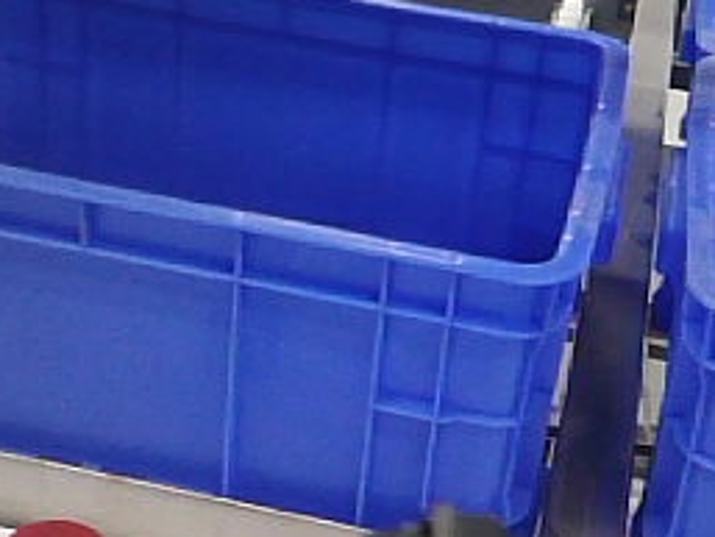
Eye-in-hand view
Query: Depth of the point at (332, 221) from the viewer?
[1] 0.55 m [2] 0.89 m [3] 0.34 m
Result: [2]
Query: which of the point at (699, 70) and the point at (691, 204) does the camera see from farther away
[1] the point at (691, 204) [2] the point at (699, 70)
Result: [2]
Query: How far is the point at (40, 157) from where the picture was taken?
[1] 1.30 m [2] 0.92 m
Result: [2]
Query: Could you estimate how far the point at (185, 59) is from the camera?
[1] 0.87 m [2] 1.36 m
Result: [1]
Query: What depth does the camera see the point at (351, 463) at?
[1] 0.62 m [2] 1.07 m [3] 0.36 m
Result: [1]
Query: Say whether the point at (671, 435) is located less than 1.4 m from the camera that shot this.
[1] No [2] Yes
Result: [2]
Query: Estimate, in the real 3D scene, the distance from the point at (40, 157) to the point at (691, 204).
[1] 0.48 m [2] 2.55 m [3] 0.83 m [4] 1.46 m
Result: [1]
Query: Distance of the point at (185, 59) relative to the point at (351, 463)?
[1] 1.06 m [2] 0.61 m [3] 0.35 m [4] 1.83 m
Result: [3]
